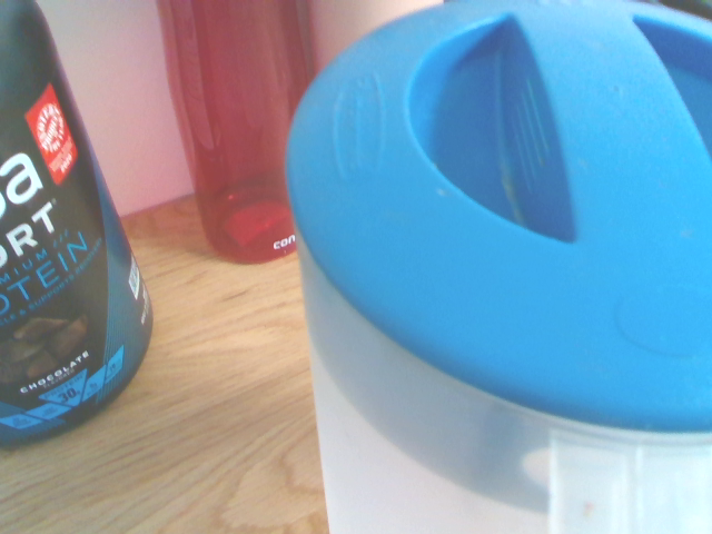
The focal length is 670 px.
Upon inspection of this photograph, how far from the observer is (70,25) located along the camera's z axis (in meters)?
0.374

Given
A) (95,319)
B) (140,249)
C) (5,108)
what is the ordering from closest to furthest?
(5,108)
(95,319)
(140,249)

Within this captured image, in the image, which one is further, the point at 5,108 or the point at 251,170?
the point at 251,170

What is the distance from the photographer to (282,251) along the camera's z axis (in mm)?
427

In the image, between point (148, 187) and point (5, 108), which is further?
point (148, 187)

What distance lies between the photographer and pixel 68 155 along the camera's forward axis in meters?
0.277

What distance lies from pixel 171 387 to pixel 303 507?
0.100 meters

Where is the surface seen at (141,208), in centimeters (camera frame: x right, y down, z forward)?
(-14.8, -3.6, 46.5)

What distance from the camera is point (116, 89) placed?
410 mm

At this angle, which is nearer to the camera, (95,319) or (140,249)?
(95,319)

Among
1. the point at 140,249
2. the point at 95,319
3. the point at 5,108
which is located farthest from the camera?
the point at 140,249

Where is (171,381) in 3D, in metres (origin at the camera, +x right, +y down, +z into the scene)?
(-0.102, 0.066, 0.372)

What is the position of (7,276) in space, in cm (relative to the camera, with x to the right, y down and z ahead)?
(-13.8, 0.6, 26.9)

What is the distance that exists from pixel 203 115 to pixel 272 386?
0.502ft

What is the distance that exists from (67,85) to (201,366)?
0.167 meters

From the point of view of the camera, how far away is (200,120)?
0.372 metres

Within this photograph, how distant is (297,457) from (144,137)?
0.229 meters

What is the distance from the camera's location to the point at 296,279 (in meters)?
0.418

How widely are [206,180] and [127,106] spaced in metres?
0.074

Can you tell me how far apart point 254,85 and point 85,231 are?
0.119m

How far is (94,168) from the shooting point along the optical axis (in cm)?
30.5

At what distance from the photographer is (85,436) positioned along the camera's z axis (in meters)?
0.349

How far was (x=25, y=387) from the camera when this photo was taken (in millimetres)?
311
